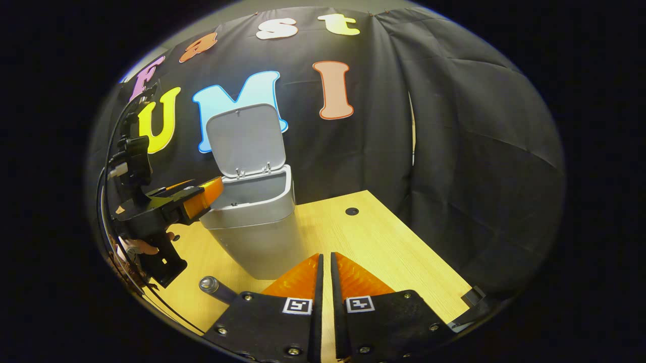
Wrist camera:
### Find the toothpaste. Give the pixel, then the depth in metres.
I can't find the toothpaste in this picture.

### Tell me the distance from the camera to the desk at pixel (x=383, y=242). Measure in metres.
It's about 0.45 m away.

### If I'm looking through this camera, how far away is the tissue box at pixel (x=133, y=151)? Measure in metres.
I don't see a tissue box.

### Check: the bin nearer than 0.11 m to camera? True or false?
False

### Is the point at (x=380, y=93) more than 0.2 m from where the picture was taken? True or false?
True

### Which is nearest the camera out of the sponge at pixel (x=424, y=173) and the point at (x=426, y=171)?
I don't see the sponge anywhere in the frame.

